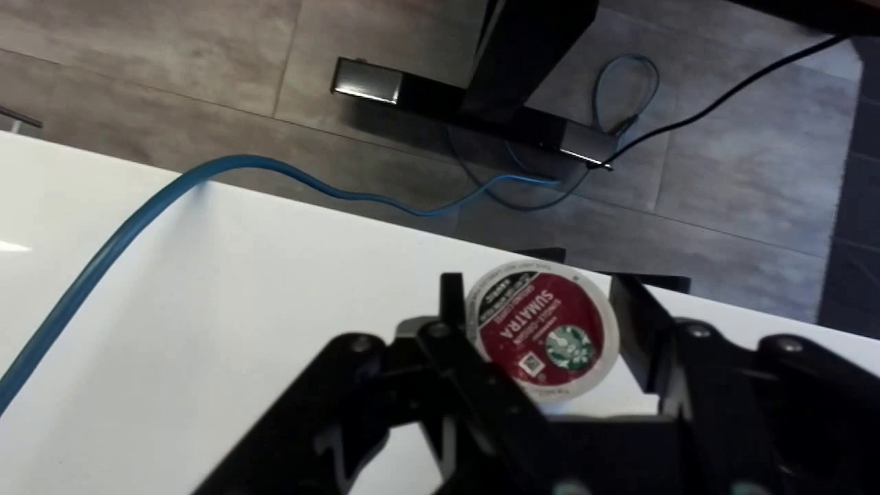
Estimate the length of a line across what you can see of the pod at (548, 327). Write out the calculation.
Actual span ≈ 4.9 cm
Edges: (486, 273), (604, 376)
Span in pixels = √((604 - 486)² + (376 - 273)²) = 157 px
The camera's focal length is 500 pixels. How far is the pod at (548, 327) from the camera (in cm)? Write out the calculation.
Distance from the camera = focal length × actual span / span in pixels = 500 × 4.9 / 157 = 15.6 cm
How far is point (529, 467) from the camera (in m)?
0.074
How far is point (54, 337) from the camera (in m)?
0.228
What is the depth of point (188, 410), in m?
0.281
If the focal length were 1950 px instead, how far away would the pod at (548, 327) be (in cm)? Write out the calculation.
Distance from the camera = focal length × actual span / span in pixels = 1950 × 4.9 / 157 = 60.9 cm
